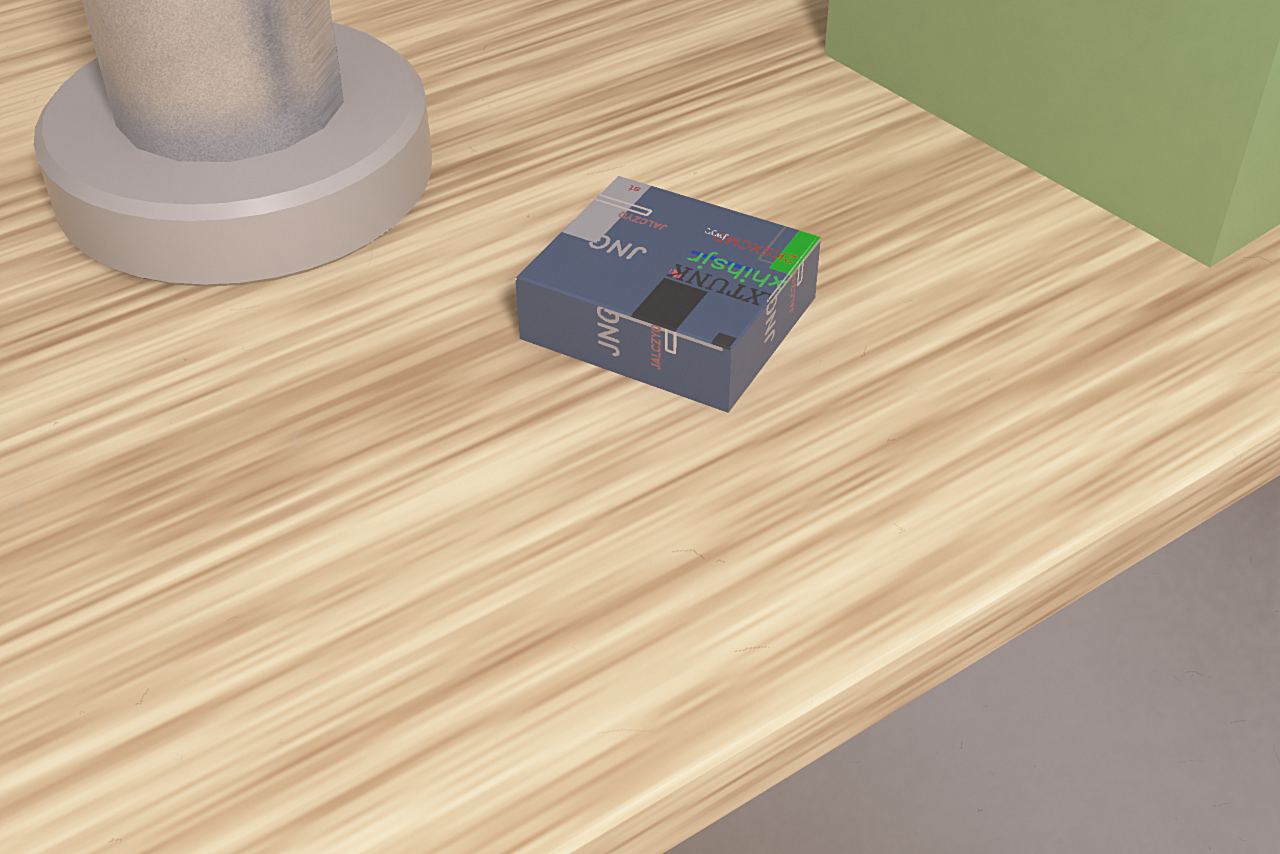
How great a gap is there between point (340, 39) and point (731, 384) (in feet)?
0.776

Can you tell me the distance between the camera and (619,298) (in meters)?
0.493

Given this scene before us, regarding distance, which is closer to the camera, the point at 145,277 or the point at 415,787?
the point at 415,787

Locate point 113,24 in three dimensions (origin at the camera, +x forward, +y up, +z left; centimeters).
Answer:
(51.2, 13.5, 17.7)

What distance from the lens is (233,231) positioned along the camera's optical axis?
0.525m

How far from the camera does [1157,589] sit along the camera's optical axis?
149.1cm

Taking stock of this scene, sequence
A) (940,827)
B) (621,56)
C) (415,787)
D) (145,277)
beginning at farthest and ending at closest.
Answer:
(940,827), (621,56), (145,277), (415,787)

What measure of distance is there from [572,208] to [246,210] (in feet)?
0.405

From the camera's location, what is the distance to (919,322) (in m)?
0.528

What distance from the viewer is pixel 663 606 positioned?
43.3cm

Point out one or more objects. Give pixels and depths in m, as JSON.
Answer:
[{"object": "box", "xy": [669, 291], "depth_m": 0.496}]

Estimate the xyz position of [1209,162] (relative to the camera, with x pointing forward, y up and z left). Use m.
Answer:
(0.531, 0.092, -0.198)

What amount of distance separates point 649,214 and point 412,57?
192mm

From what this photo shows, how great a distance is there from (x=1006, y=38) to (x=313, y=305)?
0.278 metres

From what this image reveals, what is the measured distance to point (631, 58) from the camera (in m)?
0.664

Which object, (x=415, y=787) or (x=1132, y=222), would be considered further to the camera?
(x=1132, y=222)

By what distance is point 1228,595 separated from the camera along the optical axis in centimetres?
148.5

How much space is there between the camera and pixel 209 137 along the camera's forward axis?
534 mm
